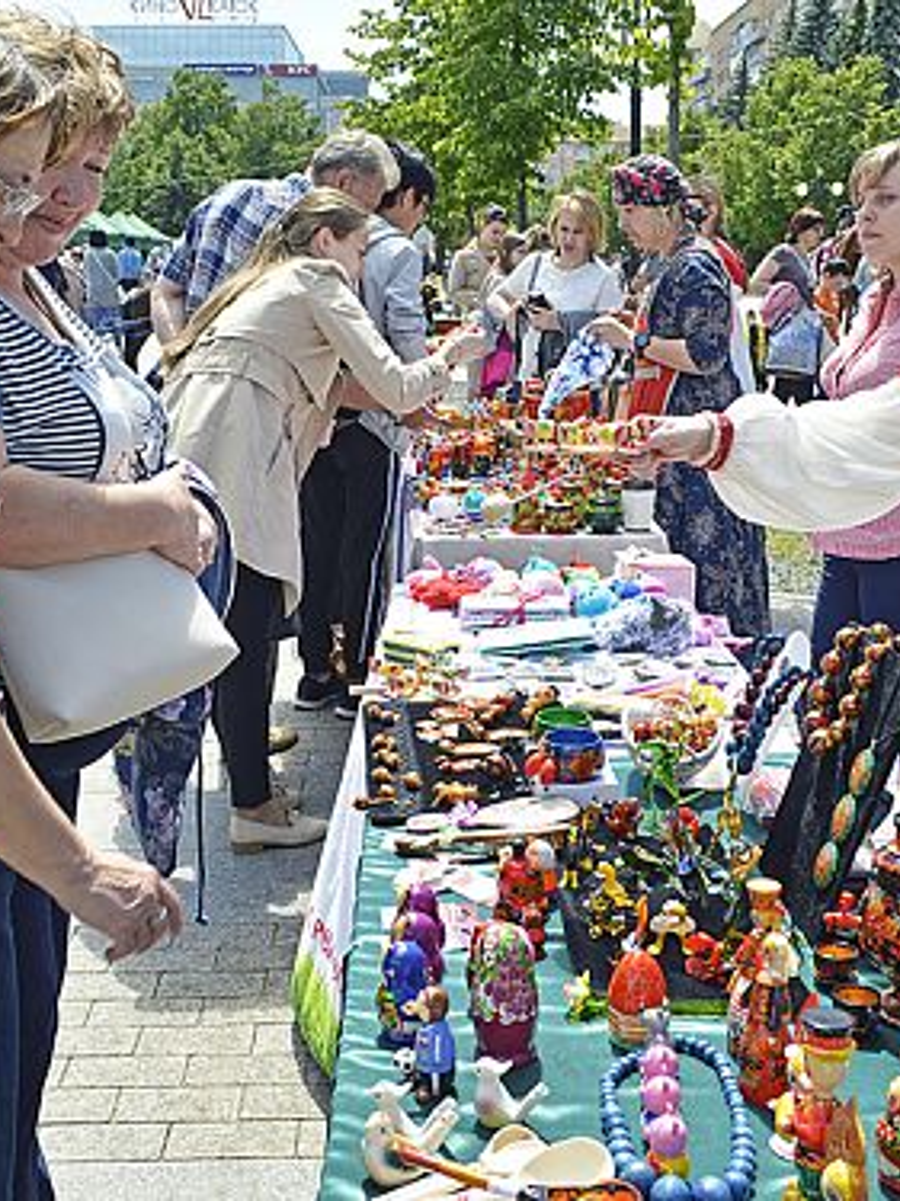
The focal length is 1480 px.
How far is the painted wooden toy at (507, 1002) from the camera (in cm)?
170.4
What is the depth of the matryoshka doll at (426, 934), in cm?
194.3
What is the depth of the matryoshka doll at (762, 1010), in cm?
160.9
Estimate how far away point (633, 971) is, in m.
1.725
